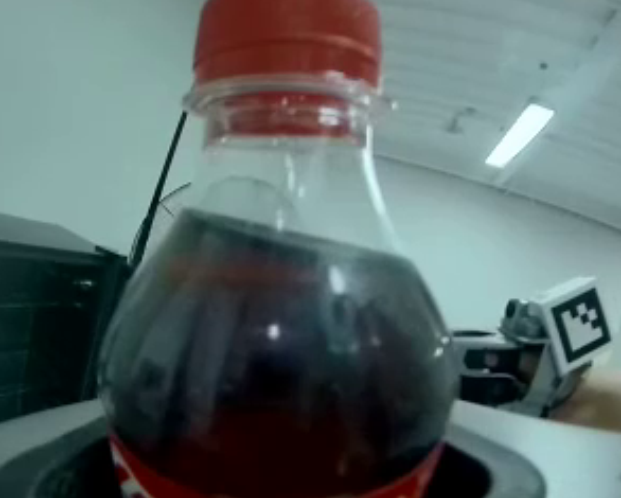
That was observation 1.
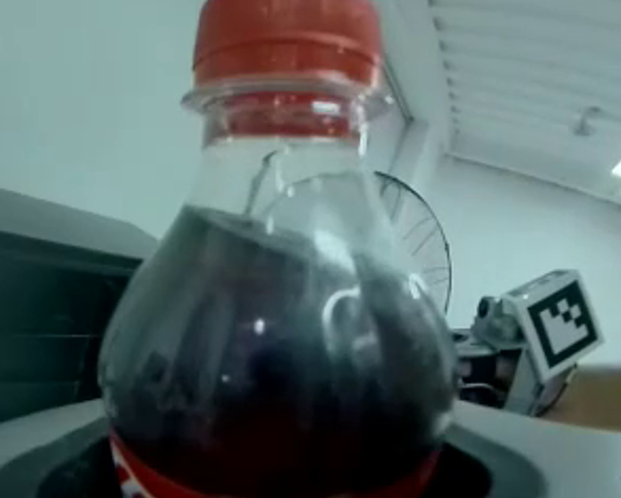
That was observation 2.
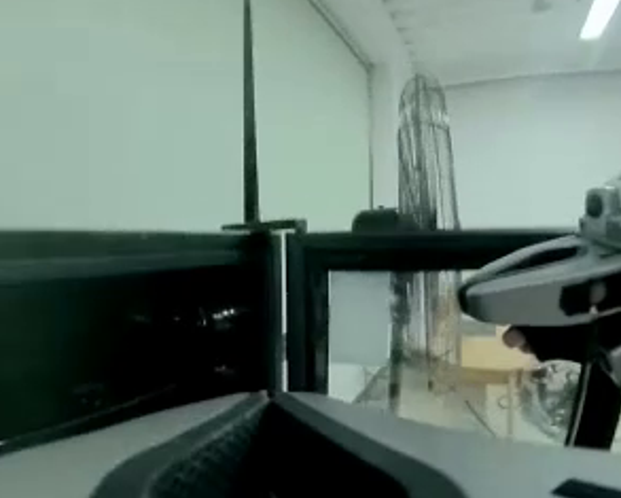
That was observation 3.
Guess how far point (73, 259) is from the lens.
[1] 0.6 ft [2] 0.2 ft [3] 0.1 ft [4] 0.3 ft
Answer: 1
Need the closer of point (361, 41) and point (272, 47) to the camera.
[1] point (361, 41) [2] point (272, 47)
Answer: 2
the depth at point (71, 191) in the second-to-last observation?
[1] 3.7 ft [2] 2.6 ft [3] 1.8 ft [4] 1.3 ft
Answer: 2
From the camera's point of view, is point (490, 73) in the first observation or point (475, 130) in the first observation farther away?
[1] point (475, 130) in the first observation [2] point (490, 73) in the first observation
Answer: 1
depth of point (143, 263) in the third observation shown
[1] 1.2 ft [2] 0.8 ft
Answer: 2
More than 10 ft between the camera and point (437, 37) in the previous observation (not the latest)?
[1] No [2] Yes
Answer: 1
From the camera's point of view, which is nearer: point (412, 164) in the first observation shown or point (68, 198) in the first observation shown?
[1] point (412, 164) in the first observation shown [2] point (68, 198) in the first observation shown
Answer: 2
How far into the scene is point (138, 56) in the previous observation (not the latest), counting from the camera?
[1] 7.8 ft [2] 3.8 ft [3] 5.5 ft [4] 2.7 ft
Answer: 4
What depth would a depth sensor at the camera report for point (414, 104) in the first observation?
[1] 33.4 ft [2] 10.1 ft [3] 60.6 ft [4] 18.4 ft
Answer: 2
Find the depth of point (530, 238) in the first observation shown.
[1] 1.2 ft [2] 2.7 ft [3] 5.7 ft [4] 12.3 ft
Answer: 4
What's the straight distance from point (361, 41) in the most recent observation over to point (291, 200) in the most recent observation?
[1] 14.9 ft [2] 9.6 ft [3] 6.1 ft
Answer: 3
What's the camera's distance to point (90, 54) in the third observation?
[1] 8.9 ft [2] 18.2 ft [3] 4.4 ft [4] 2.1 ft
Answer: 4
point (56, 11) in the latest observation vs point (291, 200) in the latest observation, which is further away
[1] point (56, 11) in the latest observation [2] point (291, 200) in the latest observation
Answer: 2
